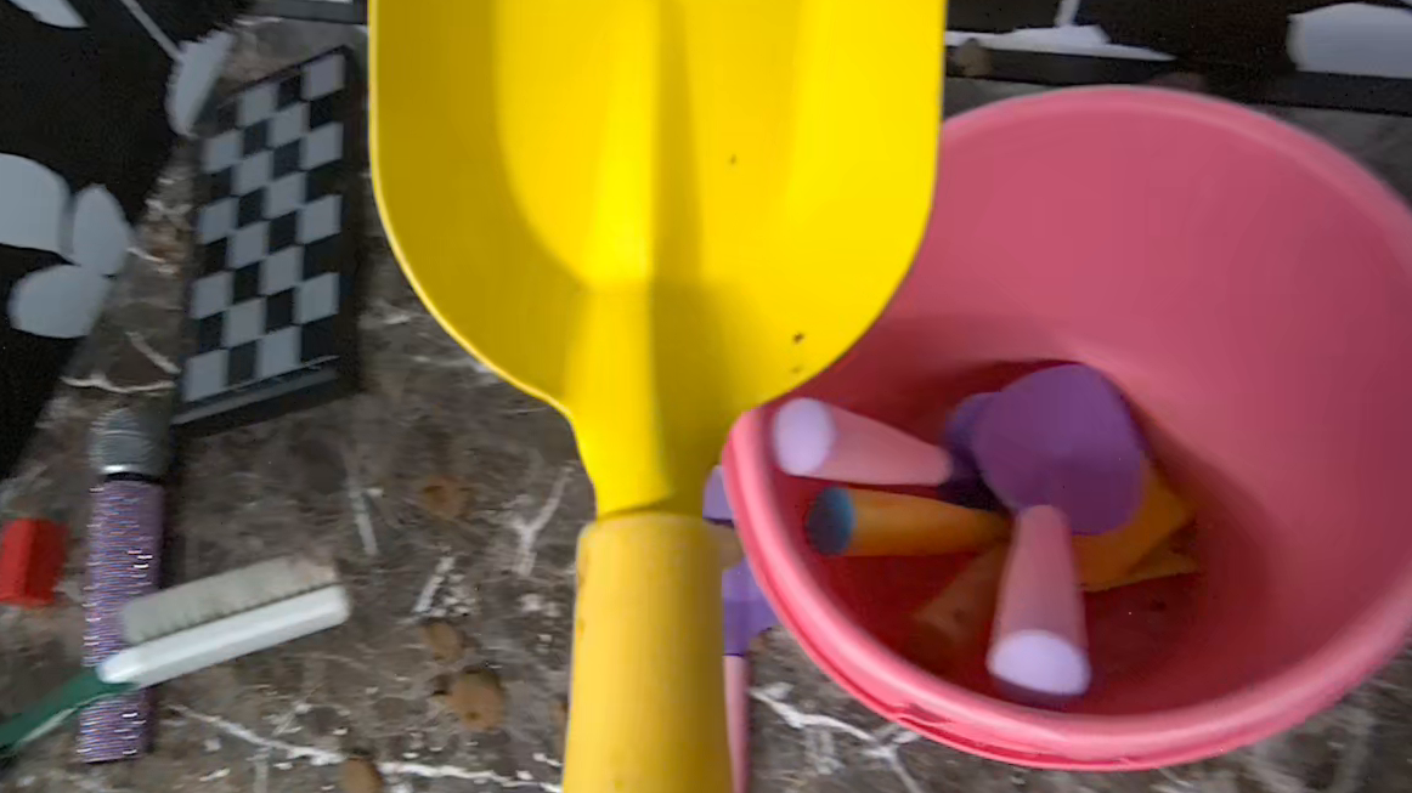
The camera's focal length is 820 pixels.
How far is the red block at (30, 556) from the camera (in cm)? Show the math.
Actual size: about 6.2 cm
Edges: (24, 606), (36, 519)
Size in the image = sqrt((36 - 24)^2 + (606 - 519)^2) = 88 px
Depth = focal length * actual size / size in the image = 820 * 6.2 / 88 = 57.8 cm
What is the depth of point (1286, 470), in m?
0.296
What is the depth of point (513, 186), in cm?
11.6
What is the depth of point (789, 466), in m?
0.278
